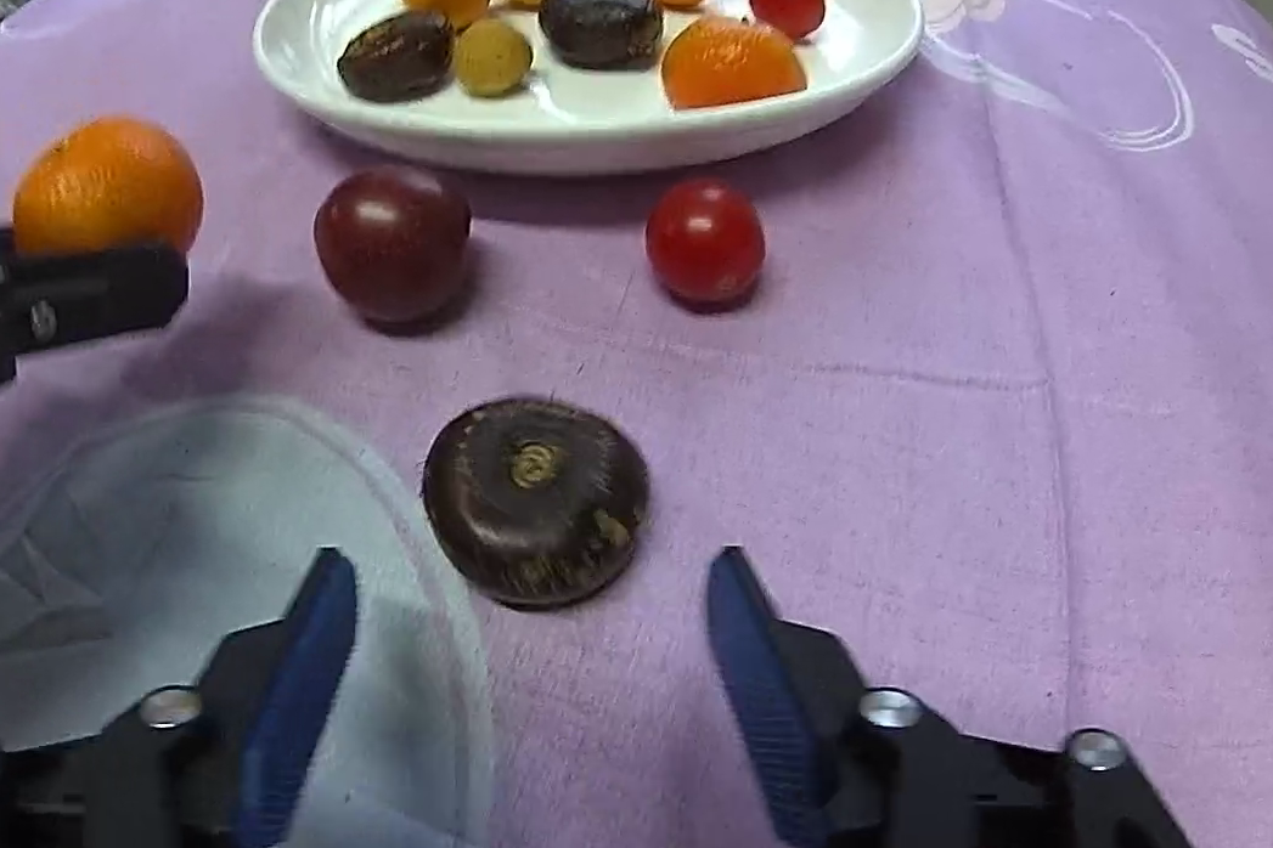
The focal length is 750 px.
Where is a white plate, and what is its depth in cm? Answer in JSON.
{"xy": [641, 129], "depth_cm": 17.5}
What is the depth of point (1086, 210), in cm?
19.0
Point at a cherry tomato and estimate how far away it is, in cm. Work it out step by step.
Position in the image: (702, 233)
Opposite edges: (705, 177), (705, 306)
Apparent size = 306 - 177 = 129 px
Actual size: about 3.2 cm
Distance = focal length * actual size / apparent size = 750 * 3.2 / 129 = 18.6 cm
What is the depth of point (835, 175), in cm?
21.4
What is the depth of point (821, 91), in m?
0.180
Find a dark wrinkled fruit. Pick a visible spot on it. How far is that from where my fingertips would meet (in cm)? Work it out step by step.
Where the fingertips would meet: pixel (540, 580), depth: about 12.9 cm
Dark wrinkled fruit: pixel (533, 491), depth: about 13.4 cm
Ahead = object depth - fingertip depth = 13.4 - 12.9 = 0.5 cm
Right of the fingertips: about -0.1 cm
Down from the fingertips: about -1.5 cm
Distance = sqrt(ahead^2 + right^2 + down^2) = sqrt(0.5^2 + (-0.1)^2 + (-1.5)^2) = 1.6 cm
